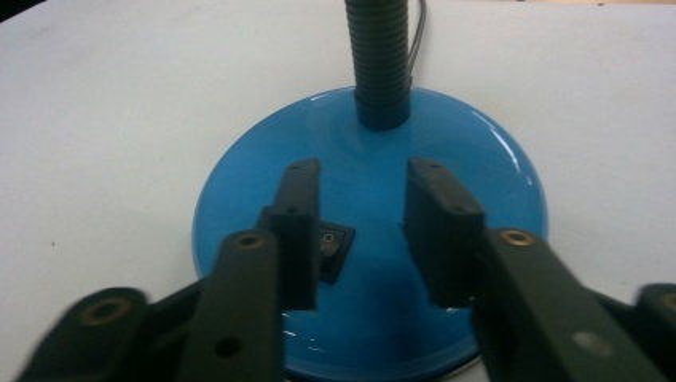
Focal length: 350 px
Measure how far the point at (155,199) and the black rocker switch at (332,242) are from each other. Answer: 4.4 in
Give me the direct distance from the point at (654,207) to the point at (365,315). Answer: 5.0 in
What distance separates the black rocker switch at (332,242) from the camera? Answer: 4.6 in
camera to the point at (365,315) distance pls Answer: 4.0 in
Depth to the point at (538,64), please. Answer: 8.2 in
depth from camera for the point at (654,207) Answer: 5.4 in
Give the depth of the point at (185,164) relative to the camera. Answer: 7.6 in
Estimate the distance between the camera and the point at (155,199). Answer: 7.0 in
